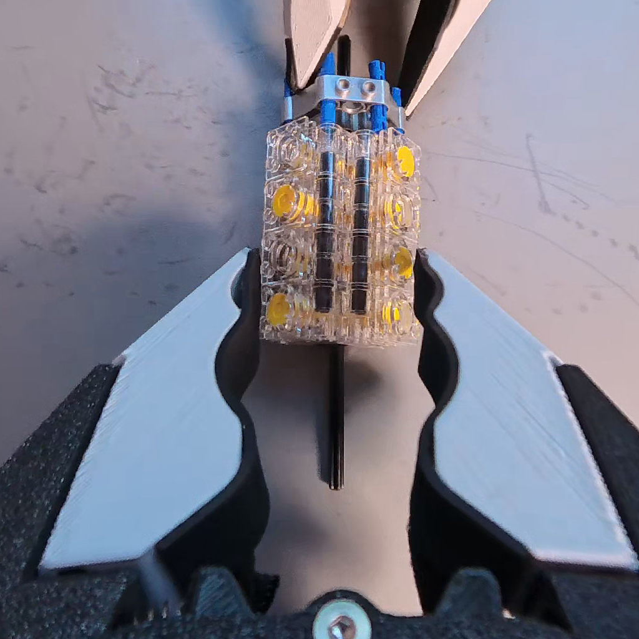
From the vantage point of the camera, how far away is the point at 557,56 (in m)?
0.188

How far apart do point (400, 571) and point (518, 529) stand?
103mm

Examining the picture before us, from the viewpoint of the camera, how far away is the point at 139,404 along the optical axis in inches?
3.41

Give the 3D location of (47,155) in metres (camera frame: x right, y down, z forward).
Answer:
(-0.089, -0.054, 0.170)

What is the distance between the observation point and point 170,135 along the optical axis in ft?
0.571

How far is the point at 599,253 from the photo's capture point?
17.6 cm

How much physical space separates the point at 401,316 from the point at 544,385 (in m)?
0.063

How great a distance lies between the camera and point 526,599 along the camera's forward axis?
0.064 m

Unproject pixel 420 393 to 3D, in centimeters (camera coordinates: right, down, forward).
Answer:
(3.4, 2.4, 16.4)

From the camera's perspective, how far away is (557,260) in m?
0.175

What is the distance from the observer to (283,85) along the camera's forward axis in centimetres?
18.0

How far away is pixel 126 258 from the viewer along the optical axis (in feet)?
0.546

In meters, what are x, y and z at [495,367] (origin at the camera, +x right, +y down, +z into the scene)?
(0.033, 0.009, 0.092)

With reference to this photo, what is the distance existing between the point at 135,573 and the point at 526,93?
0.197 meters

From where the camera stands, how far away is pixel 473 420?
0.267ft
